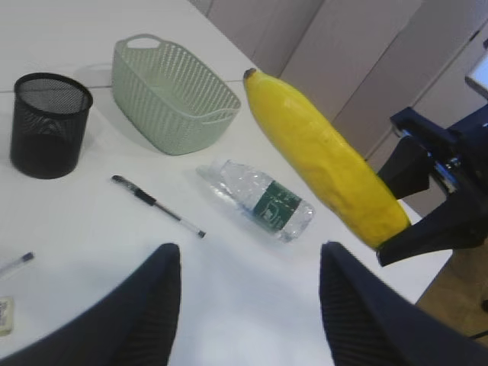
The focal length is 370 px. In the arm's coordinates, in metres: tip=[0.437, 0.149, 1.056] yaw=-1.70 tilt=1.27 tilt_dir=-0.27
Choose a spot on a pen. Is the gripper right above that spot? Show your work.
Pen: at (149, 199)
Where the gripper would land: below the picture
Gap right in the picture ≈ -0.010 m
Gap up in the picture ≈ 0.293 m
Picture right, in the arm's axes = (cos(yaw), sin(yaw)) = (cos(-1.70), sin(-1.70)) = (-0.129, -0.992)
Picture up, in the arm's axes = (-sin(yaw), cos(yaw)) = (0.992, -0.129)
Move = gap right × picture right + gap up × picture up = -0.010 × (-0.129, -0.992) + 0.293 × (0.992, -0.129) = (0.292, -0.028) m
Target = tip + move = (0.437, 0.149) + (0.292, -0.028) = (0.729, 0.121) m
Length of the move = √(0.292² + (-0.028)²) = 0.293 m
Lined up (within 0.02 m)? 0.293 ≥ 0.02, so no
